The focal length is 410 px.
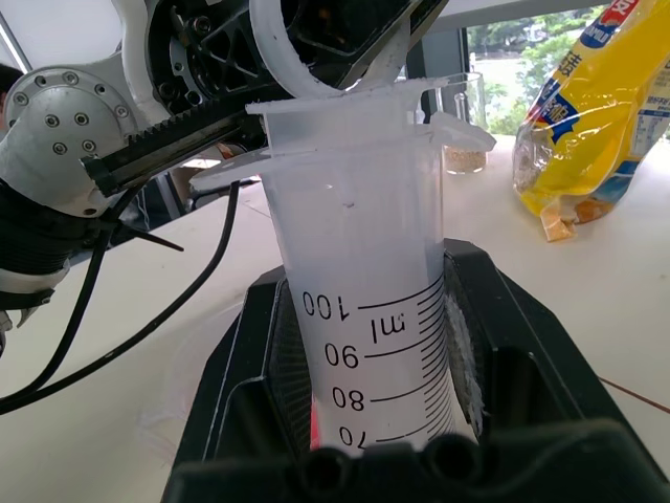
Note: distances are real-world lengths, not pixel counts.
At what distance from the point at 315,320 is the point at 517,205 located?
462 mm

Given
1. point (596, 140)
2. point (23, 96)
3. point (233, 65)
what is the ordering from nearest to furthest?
point (233, 65) → point (23, 96) → point (596, 140)

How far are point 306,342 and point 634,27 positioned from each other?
1.260ft

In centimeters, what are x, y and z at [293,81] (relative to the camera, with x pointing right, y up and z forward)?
(-0.7, 3.1, 7.5)

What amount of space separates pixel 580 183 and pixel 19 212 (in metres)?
0.418

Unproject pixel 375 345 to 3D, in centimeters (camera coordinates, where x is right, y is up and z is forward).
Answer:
(0.9, -1.8, 7.7)

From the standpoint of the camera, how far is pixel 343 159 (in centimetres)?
6.8

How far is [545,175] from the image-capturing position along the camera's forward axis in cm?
39.0

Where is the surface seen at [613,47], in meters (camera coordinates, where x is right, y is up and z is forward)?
(0.228, 0.163, 0.328)

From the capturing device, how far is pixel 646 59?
1.009 feet

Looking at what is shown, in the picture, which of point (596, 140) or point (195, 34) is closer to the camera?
point (195, 34)

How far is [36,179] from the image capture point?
18.2 cm

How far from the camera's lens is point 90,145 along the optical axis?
182mm

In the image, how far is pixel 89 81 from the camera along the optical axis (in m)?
0.175

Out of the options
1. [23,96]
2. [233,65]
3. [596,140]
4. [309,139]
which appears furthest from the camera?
[596,140]

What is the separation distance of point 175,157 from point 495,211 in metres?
0.443

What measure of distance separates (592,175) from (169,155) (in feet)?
1.259

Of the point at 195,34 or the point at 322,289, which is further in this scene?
the point at 195,34

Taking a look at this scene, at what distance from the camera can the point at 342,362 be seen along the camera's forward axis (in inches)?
3.13

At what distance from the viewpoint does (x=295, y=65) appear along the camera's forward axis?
0.075 m

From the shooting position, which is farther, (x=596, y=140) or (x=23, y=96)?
(x=596, y=140)

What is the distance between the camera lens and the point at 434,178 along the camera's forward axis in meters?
0.075

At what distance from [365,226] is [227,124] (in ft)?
0.170
